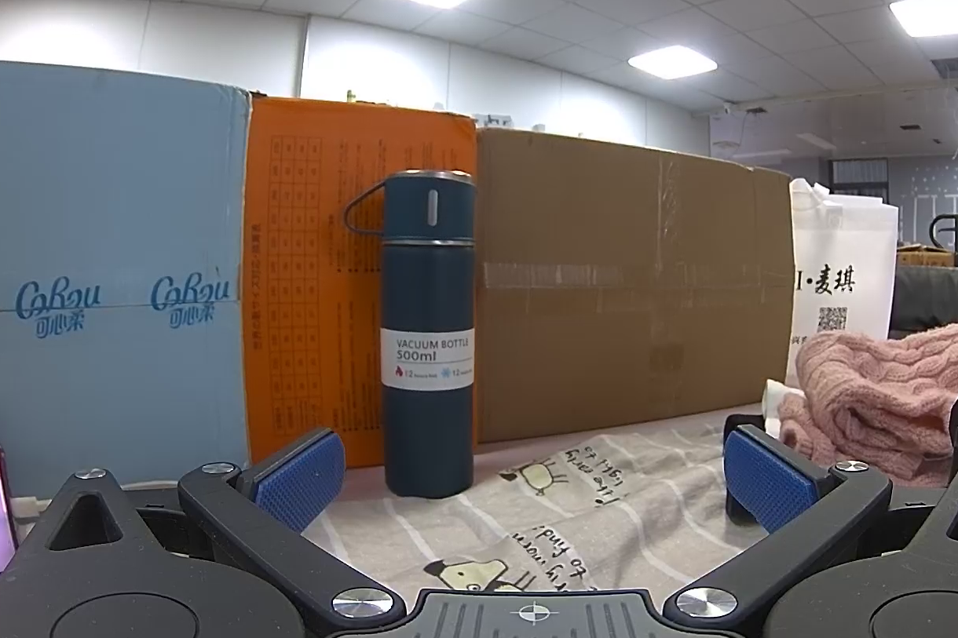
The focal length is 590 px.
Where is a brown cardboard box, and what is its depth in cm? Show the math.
Position in the image: (637, 275)
Endpoints: (635, 147), (635, 421)
Size in the image = 421 − 147 = 274 px
Real size ≈ 27.8 cm
Distance from the camera = focal length × real size ÷ size in the image = 590 × 27.8 ÷ 274 = 59.9 cm
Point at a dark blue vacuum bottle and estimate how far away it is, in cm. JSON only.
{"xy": [427, 218], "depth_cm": 37.7}
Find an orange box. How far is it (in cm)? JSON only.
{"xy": [309, 275], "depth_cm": 41.9}
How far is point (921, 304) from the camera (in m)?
1.573
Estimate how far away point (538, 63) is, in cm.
491.7
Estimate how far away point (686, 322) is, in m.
0.611
